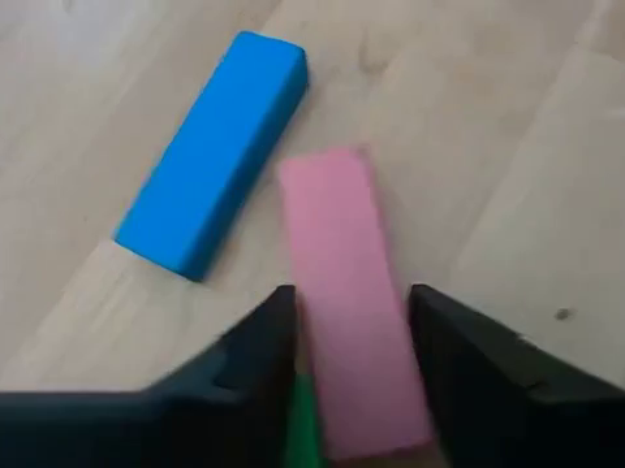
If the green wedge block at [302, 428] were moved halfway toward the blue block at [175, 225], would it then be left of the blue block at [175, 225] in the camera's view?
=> no
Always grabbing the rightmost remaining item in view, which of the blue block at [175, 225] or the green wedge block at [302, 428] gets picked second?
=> the blue block
